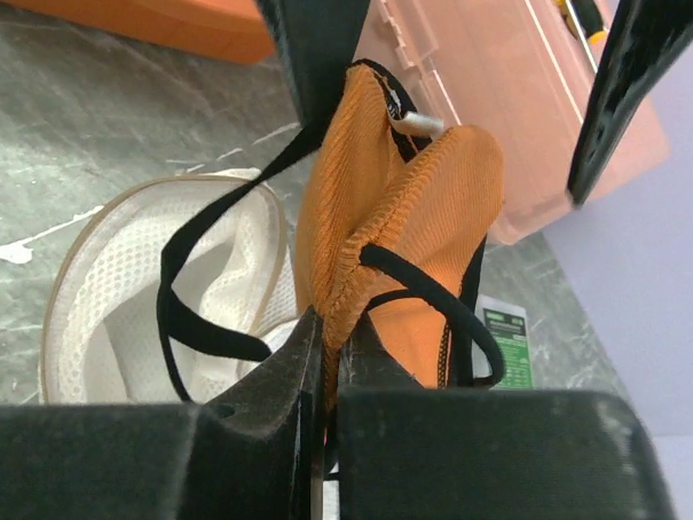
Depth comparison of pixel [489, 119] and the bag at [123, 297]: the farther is pixel [489, 119].
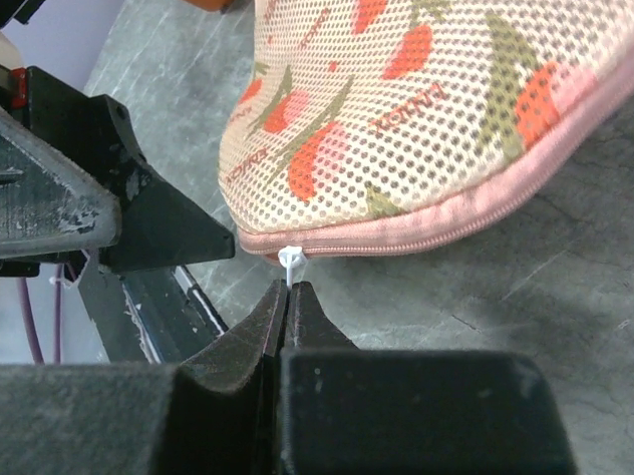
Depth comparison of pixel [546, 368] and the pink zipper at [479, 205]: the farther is pixel [546, 368].
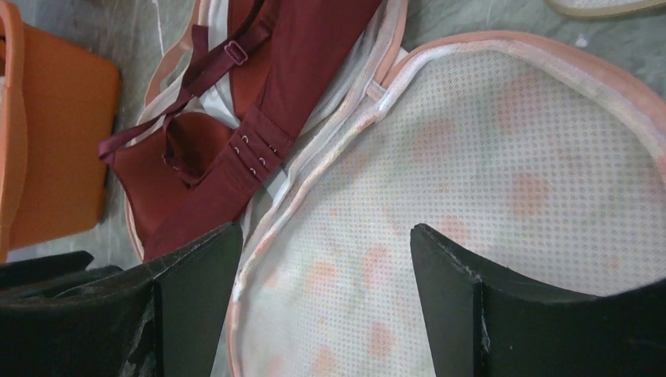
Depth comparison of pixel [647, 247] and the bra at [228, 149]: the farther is the bra at [228, 149].
